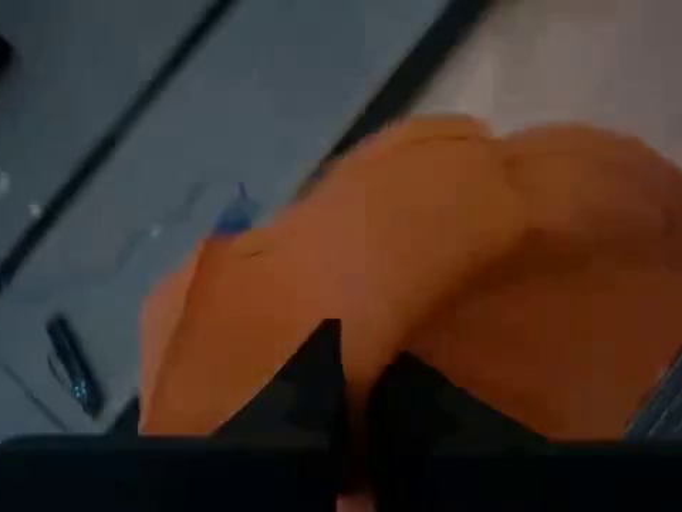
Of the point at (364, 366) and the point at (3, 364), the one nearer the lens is the point at (364, 366).
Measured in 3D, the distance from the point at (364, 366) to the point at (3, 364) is 36.9 cm.
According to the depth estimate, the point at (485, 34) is 34.1 cm from the camera.
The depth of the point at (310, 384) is 7.2 cm.
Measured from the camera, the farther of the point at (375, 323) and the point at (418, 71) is the point at (418, 71).
